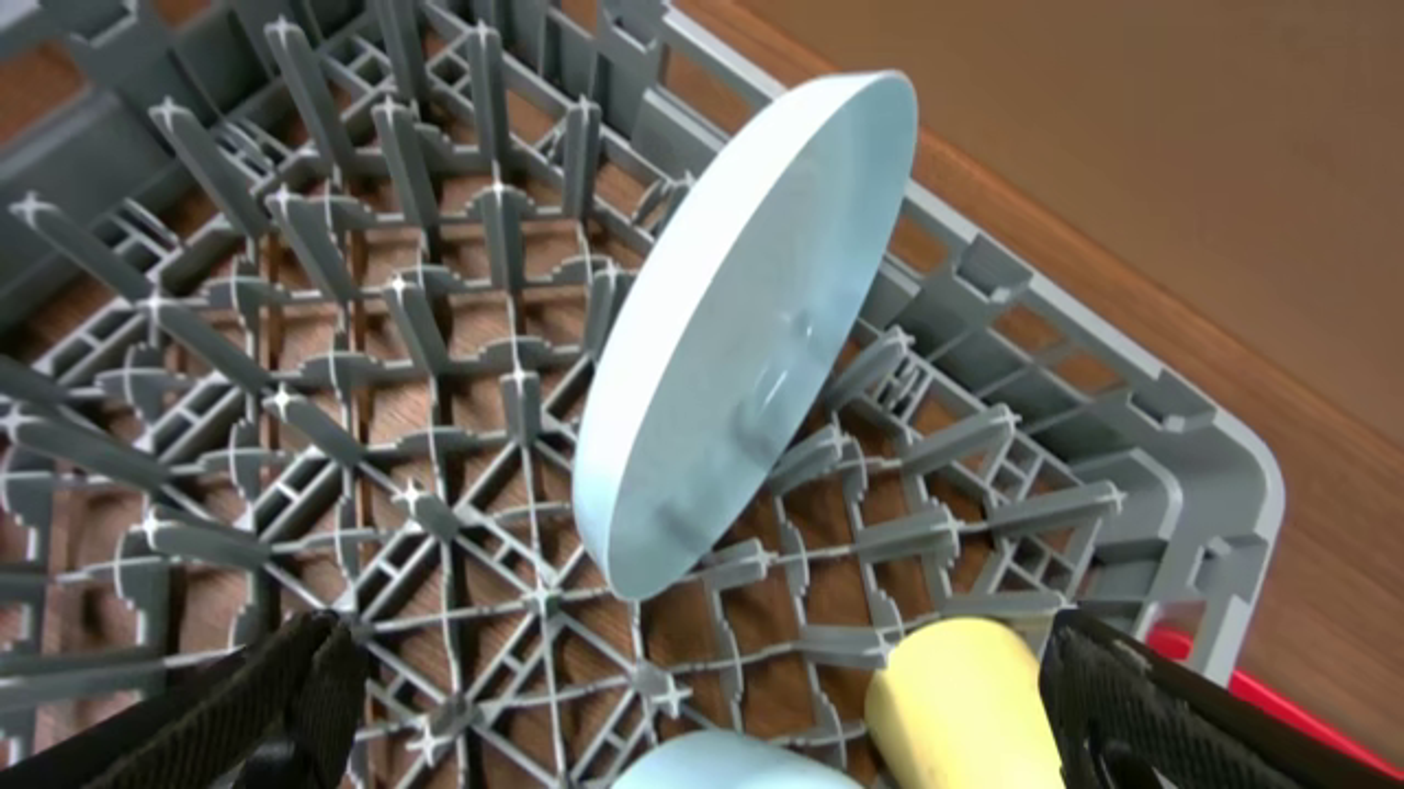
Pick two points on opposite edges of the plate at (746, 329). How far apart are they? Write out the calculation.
Actual size ≈ 15.1 cm
Opposite edges: (607, 577), (859, 73)
Size in the image = √((859 − 607)² + (577 − 73)²) = 563 px
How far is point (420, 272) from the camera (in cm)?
31.3
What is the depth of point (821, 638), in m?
0.296
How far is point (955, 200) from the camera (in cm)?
43.5
